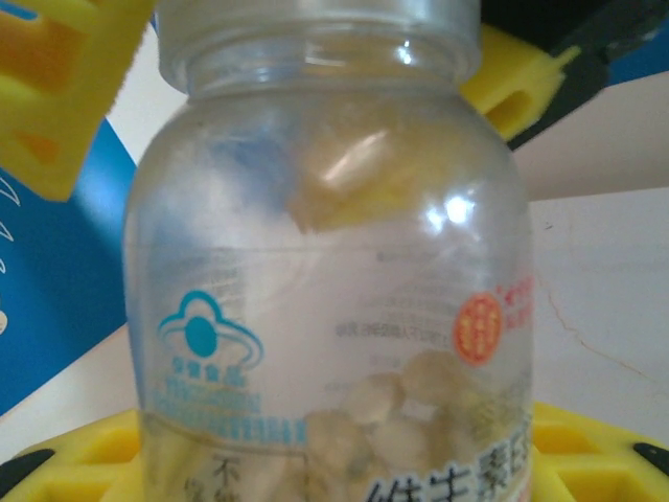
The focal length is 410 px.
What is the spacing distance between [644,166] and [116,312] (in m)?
0.72

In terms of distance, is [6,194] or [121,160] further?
[121,160]

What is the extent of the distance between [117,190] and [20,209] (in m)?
0.10

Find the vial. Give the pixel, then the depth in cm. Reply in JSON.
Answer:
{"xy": [335, 293], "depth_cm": 4.9}

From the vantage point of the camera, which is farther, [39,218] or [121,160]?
[121,160]

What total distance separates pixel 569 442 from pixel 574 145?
0.64 m

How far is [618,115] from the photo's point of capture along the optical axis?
54.2 cm

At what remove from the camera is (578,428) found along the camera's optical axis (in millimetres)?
65

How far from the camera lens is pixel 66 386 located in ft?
1.53

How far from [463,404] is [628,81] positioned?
0.63 metres

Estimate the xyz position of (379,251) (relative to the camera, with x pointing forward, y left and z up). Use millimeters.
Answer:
(50, -5, 0)

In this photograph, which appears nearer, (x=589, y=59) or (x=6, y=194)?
(x=589, y=59)

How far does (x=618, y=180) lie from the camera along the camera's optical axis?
0.58m

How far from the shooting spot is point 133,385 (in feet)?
1.69

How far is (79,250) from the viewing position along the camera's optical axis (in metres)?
0.48

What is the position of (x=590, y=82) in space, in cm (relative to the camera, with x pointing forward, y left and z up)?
(7.1, -4.5, 3.0)

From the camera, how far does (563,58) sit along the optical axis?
2.62 inches

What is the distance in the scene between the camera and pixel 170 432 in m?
0.05
